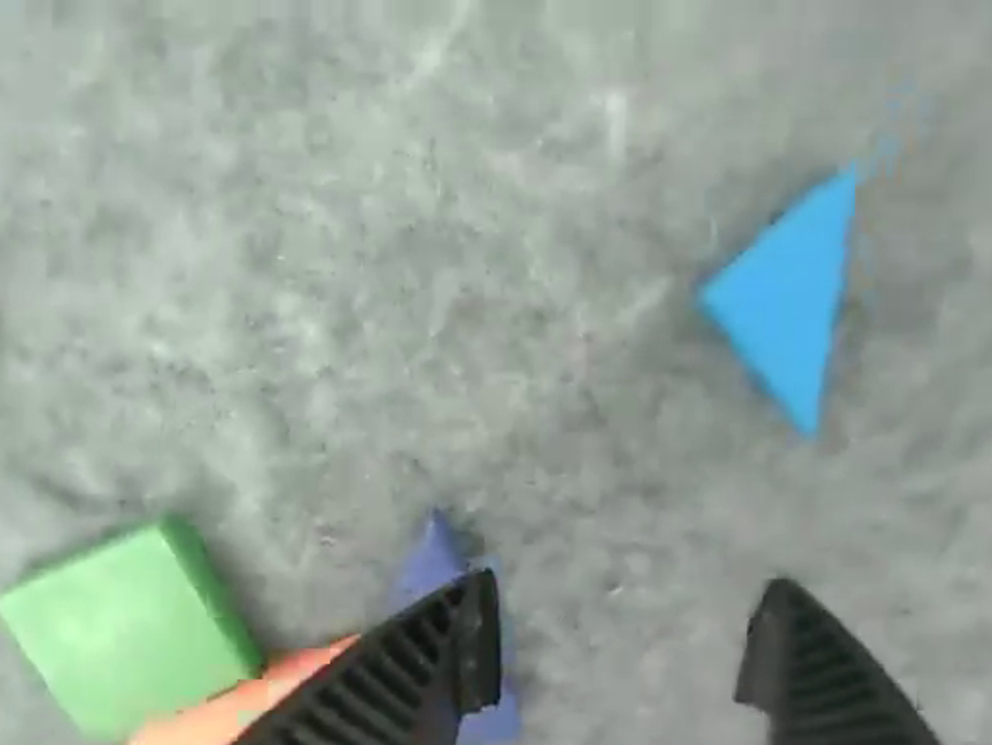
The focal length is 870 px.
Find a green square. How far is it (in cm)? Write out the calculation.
Position in the image: (122, 628)
Edge pixels: (88, 549), (167, 712)
Size in pixels = sqrt((167 - 88)^2 + (712 - 549)^2) = 181 px
True size ≈ 3.5 cm
Depth = focal length * true size / size in pixels = 870 * 3.5 / 181 = 16.8 cm
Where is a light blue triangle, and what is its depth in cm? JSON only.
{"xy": [790, 309], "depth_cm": 16.0}
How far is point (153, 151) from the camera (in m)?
0.157
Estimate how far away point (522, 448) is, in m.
0.174
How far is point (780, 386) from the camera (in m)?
0.165
